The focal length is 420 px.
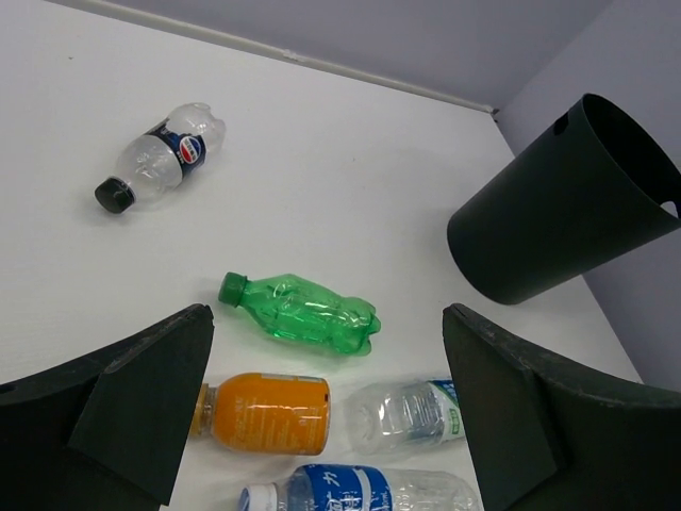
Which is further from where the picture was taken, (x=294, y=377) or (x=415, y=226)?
(x=415, y=226)

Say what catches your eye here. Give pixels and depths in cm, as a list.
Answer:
- dark-label bottle (160, 160): 40.0 cm
- bin (564, 208): 48.3 cm

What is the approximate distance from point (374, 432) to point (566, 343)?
0.429 meters

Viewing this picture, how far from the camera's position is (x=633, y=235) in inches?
18.33

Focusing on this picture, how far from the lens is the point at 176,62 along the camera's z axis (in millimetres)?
545

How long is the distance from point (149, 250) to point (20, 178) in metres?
0.128

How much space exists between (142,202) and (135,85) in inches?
6.78

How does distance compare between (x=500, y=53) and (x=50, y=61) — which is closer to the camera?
(x=50, y=61)

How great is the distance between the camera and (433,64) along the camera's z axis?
81.8cm

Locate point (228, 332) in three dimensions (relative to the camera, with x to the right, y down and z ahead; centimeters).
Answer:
(-11.0, 6.8, 39.8)

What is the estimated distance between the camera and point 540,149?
20.31 inches

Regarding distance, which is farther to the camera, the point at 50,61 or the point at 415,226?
the point at 415,226

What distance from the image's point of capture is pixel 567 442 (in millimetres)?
68

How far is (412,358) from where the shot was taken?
492 millimetres

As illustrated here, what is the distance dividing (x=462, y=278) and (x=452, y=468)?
263 millimetres

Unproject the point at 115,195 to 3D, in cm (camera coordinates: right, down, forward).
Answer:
(-20.5, -5.9, 37.1)

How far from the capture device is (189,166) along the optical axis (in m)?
0.429

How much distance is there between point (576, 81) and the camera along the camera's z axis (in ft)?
2.800
